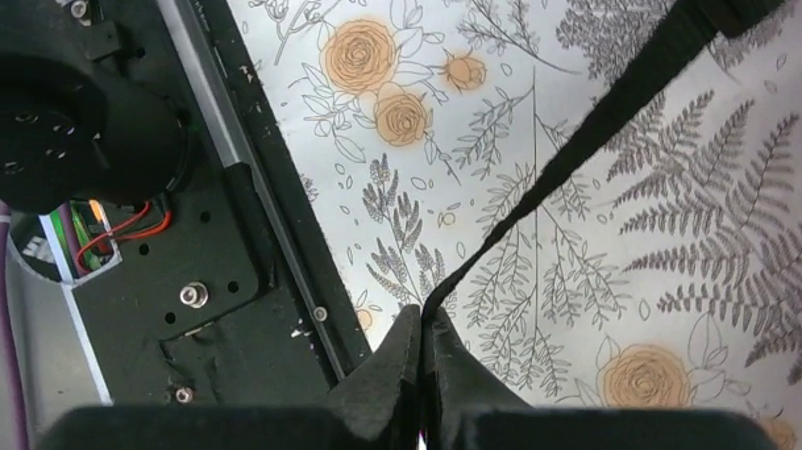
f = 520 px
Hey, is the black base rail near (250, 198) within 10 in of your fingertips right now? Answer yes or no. Yes.
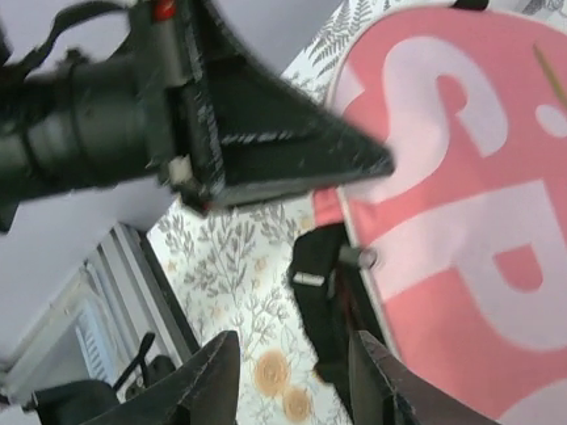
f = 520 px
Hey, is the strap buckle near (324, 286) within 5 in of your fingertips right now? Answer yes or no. Yes.
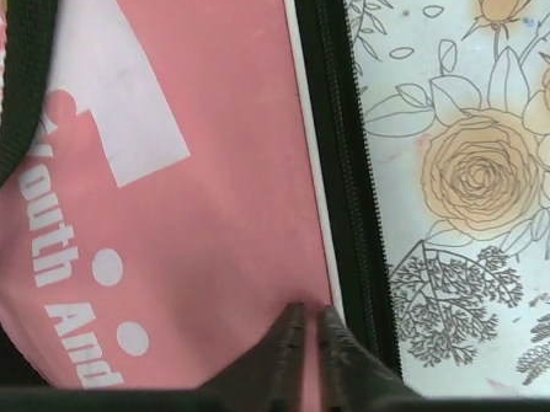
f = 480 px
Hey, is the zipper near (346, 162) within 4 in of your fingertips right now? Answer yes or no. Yes.
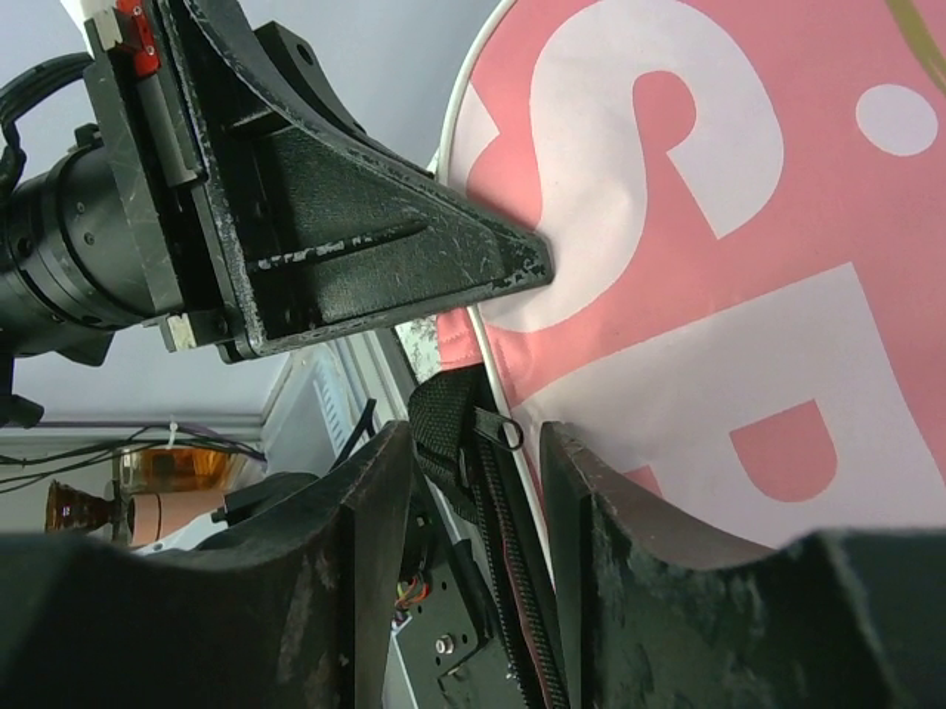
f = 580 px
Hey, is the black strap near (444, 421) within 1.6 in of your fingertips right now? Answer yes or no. Yes.
